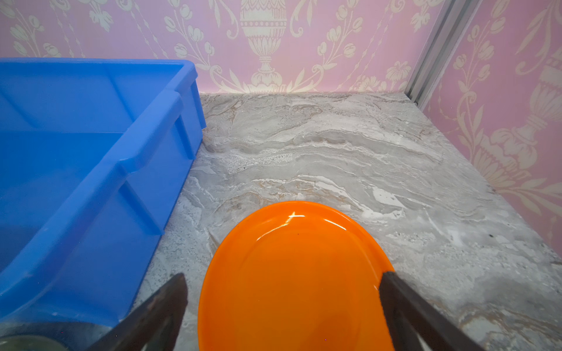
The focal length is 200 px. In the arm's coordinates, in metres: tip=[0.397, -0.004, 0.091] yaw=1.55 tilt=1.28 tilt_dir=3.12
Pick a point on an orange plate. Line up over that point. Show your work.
Orange plate: pixel (292, 273)
Where the gripper would land: (280, 323)
Gap right in the image ≈ 0.011 m
Gap up in the image ≈ 0.032 m
Image right, in the arm's axes = (cos(yaw), sin(yaw)) = (cos(1.55), sin(1.55)) = (0.021, 1.000)
Image up, in the arm's axes = (-sin(yaw), cos(yaw)) = (-1.000, 0.021)
Move = gap right × image right + gap up × image up = 0.011 × (0.021, 1.000) + 0.032 × (-1.000, 0.021) = (-0.032, 0.012) m
Goal = tip + move = (0.397, -0.004) + (-0.032, 0.012) = (0.365, 0.008) m
Distance to move = √((-0.032)² + 0.012²) = 0.034 m
Lined up before moving (within 0.02 m)? 0.034 ≥ 0.02, so no
